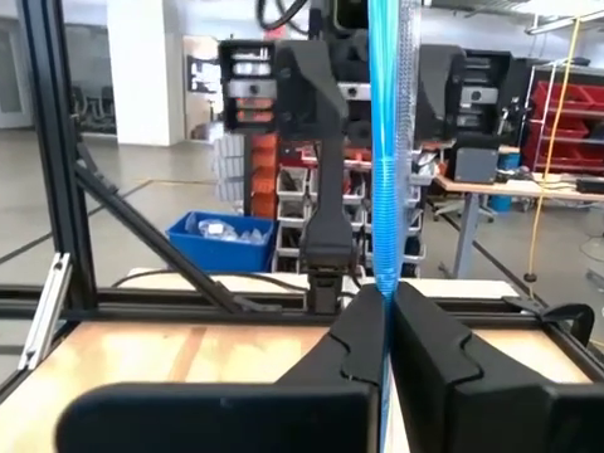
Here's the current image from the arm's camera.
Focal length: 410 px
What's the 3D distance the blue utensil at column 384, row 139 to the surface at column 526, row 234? about 4.1 m
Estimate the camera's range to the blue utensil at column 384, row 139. about 0.1 m
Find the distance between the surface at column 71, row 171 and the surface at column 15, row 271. about 2.5 m
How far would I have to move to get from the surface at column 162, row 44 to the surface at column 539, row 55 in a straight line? about 4.5 m
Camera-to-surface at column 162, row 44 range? about 5.0 m
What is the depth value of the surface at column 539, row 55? about 4.6 m
